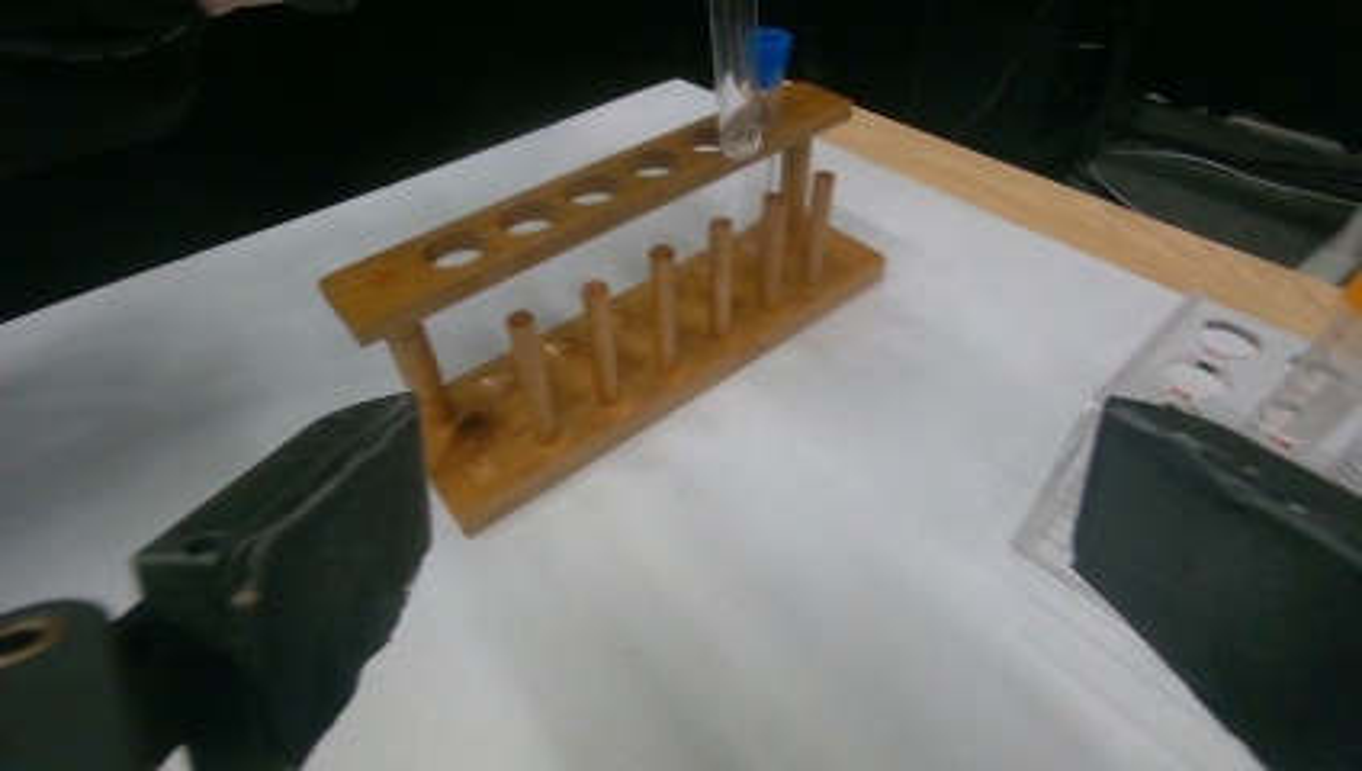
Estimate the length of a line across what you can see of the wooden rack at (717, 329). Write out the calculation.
Actual span ≈ 10.1 cm
Edges: (573, 176), (697, 390)
Apparent span = √((697 − 573)² + (390 − 176)²) = 247 px
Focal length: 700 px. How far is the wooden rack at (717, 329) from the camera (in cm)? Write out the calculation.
Distance from the camera = focal length × actual span / apparent span = 700 × 10.1 / 247 = 28.6 cm
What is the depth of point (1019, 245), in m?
0.380
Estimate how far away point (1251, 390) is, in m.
0.203
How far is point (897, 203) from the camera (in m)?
0.416
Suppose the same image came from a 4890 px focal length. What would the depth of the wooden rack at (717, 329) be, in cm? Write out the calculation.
Distance from the camera = focal length × actual span / apparent span = 4890 × 10.1 / 247 = 200.0 cm
